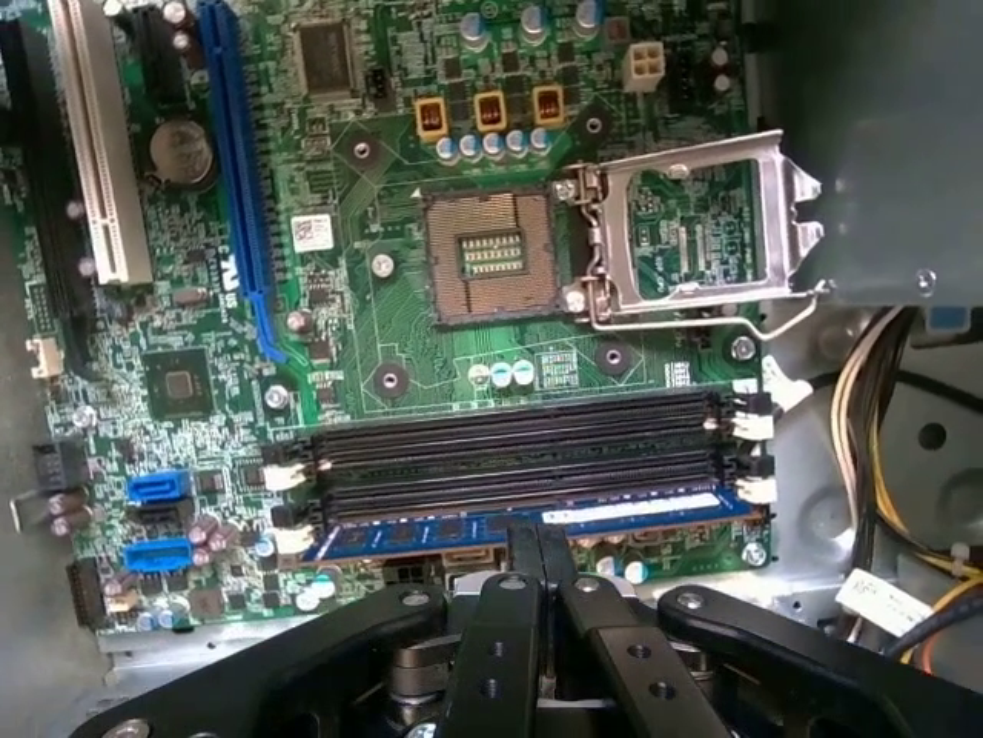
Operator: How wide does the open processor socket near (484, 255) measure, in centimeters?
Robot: 3.9 cm.
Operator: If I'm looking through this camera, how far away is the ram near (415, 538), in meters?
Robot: 0.191 m.
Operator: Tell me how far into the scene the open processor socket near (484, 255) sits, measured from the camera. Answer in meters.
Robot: 0.199 m.
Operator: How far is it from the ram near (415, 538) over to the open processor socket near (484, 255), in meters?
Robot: 0.093 m.
